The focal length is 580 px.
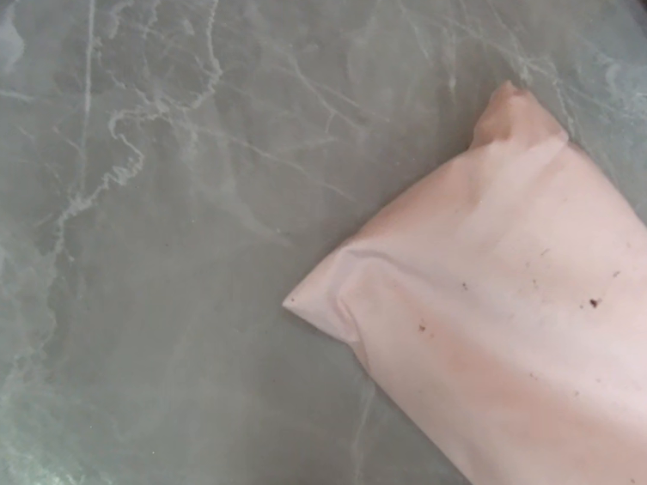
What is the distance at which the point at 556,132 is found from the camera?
0.479ft

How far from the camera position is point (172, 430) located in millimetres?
144

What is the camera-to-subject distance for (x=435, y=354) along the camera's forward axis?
135 millimetres

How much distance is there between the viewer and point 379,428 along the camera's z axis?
0.149 m

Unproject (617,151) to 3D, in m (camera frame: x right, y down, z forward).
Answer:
(0.092, -0.026, 0.175)

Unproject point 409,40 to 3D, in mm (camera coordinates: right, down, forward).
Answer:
(26, -54, 175)

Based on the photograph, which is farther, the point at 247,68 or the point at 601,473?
the point at 247,68

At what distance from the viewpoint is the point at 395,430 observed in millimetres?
150

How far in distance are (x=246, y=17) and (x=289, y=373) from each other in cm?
9.3

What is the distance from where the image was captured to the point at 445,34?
0.581 ft

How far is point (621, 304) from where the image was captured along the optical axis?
139 mm

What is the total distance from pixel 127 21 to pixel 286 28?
0.042m

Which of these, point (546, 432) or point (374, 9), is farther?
point (374, 9)

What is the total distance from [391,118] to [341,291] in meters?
0.056

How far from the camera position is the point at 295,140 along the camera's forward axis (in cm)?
16.5

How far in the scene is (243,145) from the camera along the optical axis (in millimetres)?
163

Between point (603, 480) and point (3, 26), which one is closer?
point (603, 480)

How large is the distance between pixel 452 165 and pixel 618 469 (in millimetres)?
82

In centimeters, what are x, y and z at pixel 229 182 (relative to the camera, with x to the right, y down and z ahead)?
(-2.4, -1.4, 16.0)

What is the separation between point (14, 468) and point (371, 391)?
0.288 feet

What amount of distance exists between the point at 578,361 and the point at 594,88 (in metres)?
0.085
